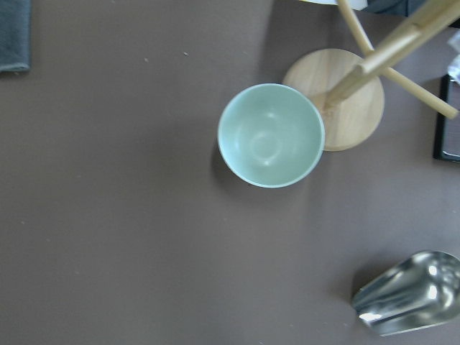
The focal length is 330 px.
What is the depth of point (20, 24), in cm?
45.9
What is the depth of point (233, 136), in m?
0.45
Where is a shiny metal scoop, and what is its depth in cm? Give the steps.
Location: (414, 296)
Opposite edges: (401, 263), (416, 328)
Size in the image = sqrt((416 - 401)**2 + (328 - 263)**2) = 67 px
Actual size ~ 9.0 cm
Distance from the camera = focal length * actual size / size in the image = 330 * 9.0 / 67 = 44.3 cm
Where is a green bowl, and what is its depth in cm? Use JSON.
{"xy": [270, 132], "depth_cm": 46.4}
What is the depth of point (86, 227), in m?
0.45
